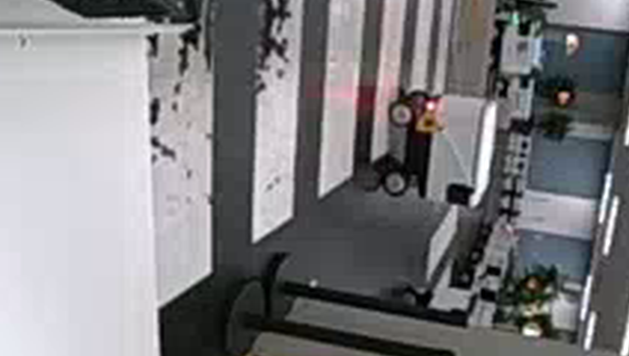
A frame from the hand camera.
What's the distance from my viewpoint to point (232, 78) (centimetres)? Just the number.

236.5

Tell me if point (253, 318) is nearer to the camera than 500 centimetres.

Yes.

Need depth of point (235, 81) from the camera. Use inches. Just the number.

93.8

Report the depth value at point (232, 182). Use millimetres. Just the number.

2481

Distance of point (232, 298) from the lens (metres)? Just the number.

2.616

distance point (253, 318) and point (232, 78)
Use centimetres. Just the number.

96.1

